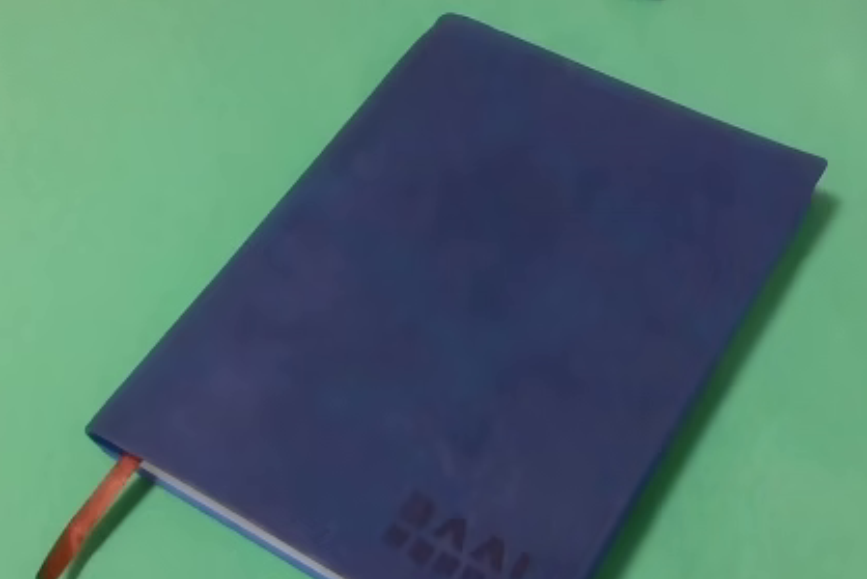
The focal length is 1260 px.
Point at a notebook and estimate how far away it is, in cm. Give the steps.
Pixel: (459, 355)
Edge pixels: (234, 255), (639, 493)
Apparent size = √((639 - 234)² + (493 - 255)²) = 470 px
Actual size ≈ 15.3 cm
Distance from the camera = focal length · actual size / apparent size = 1260 · 15.3 / 470 = 41.0 cm
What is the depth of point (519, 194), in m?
0.43
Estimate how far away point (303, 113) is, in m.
0.47
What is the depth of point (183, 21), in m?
0.49
